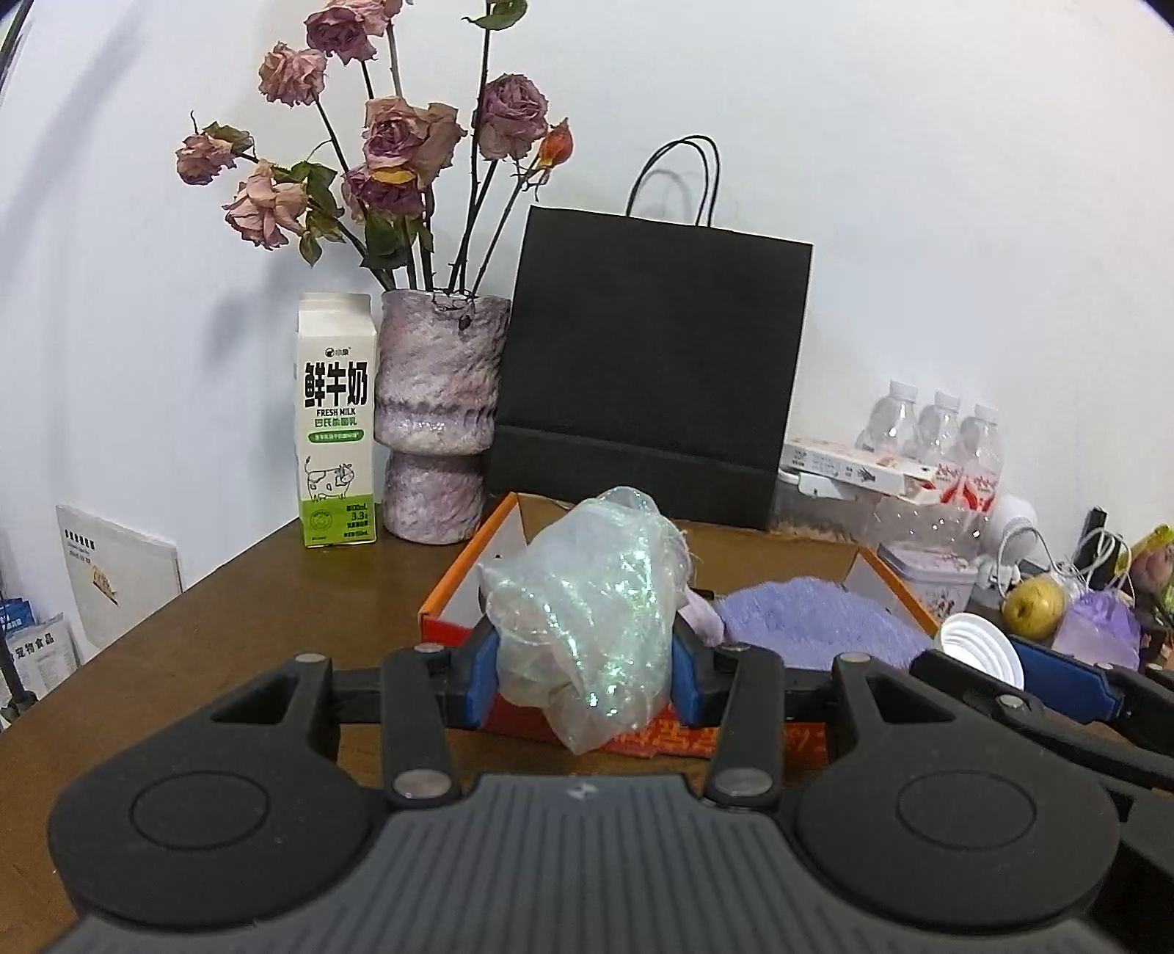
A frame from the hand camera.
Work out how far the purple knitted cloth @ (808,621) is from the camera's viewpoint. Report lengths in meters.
The purple knitted cloth @ (808,621) sits about 0.306 meters away.
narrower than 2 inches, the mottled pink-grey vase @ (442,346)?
no
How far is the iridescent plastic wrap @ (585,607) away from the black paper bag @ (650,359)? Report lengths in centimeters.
I get 35.9 centimeters.
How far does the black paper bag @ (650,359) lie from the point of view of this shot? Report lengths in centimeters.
Roughly 45.0 centimeters from the viewpoint.
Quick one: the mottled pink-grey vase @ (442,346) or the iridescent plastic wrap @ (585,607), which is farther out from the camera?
The mottled pink-grey vase sits farther back.
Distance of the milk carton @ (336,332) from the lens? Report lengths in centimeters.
It's 42.7 centimeters away.
